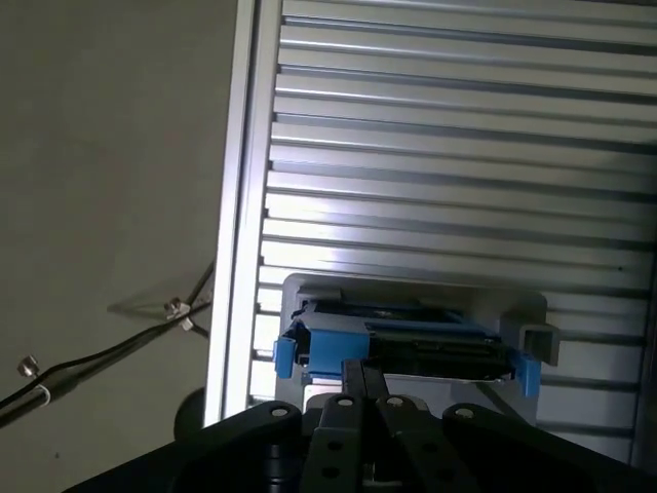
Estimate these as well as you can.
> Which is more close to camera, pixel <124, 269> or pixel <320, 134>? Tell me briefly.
That would be pixel <320, 134>.
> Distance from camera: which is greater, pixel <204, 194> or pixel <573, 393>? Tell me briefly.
Pixel <204, 194> is the farther one.
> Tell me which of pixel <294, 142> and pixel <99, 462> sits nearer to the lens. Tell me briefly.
It's pixel <294, 142>.
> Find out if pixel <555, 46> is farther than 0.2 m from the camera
Yes
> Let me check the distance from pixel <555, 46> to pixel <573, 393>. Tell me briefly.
About 0.285 m.
